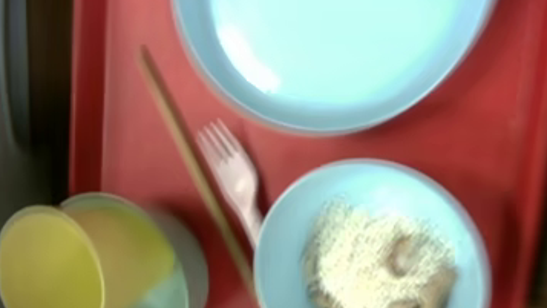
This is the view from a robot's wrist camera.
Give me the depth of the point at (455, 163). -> I'd say 27.0 cm.
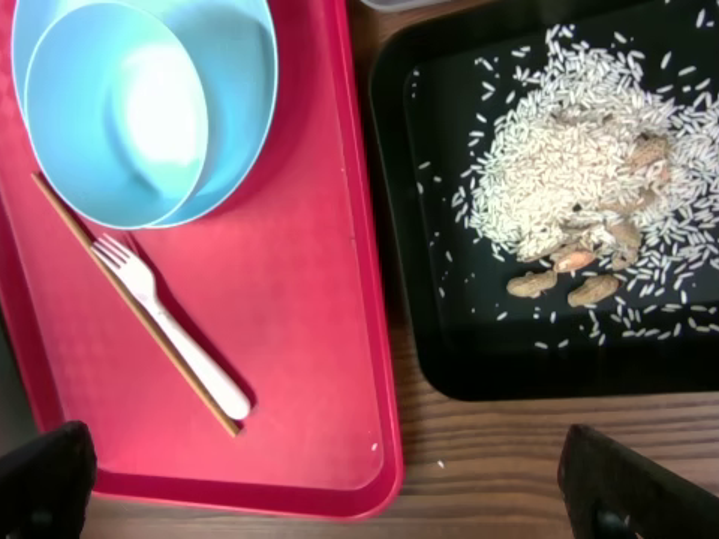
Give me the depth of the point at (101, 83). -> I'd say 29.2 cm.
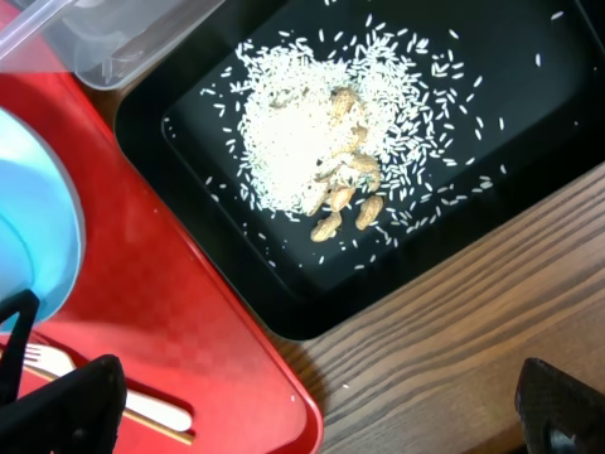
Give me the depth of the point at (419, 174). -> I'd say 26.3 cm.
